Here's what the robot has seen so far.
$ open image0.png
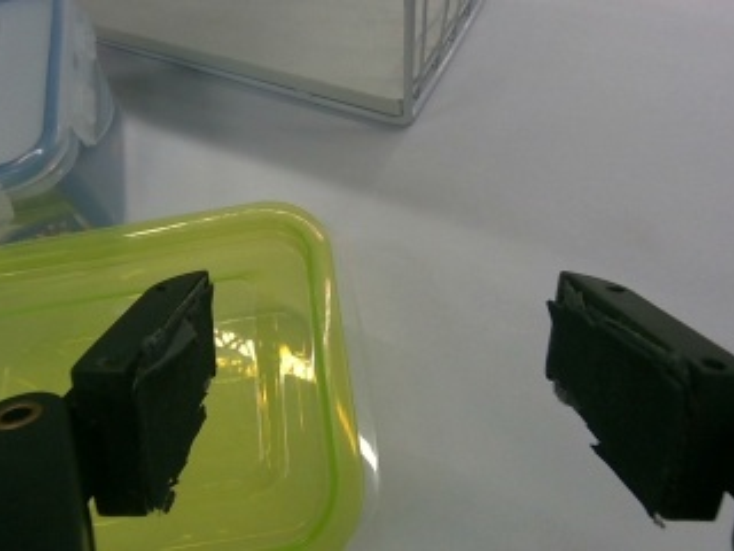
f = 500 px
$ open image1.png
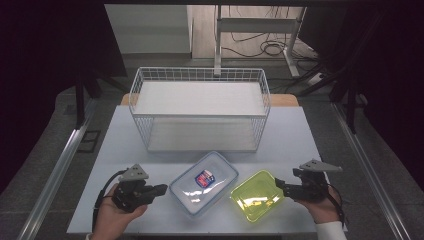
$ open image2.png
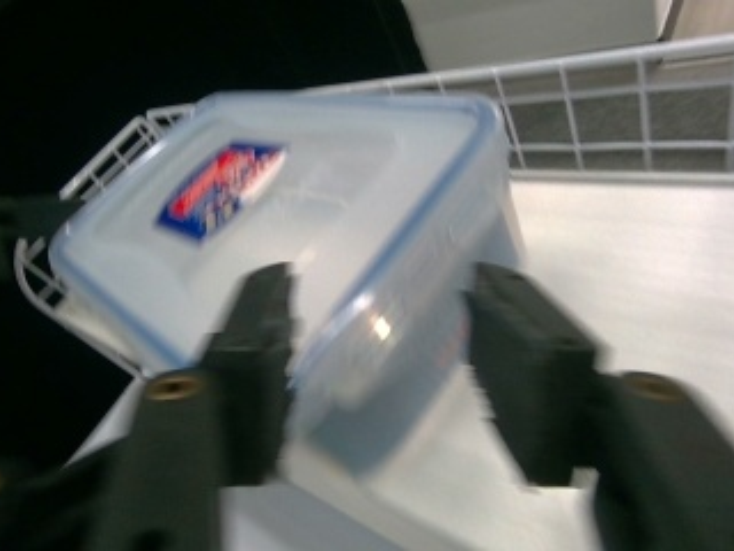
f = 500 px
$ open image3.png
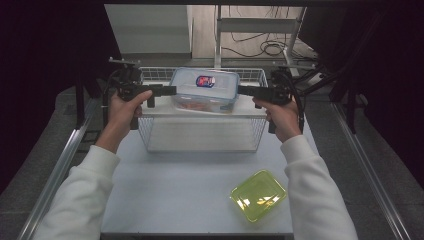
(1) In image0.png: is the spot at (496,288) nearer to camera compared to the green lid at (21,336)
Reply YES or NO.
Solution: NO.
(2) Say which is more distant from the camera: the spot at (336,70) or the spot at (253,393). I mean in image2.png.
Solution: spot at (336,70)
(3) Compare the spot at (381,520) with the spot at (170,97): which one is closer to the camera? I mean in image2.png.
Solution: spot at (381,520)
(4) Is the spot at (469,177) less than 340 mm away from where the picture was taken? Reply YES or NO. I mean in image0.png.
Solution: YES.
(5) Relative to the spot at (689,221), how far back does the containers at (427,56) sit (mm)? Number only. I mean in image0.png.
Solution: 38
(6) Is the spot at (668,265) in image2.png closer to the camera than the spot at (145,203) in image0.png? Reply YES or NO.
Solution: NO.
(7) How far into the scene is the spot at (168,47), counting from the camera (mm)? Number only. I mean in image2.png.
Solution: 1196
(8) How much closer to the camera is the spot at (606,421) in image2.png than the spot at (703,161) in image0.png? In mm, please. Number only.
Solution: 160
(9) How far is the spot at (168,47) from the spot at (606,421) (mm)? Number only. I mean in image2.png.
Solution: 1371
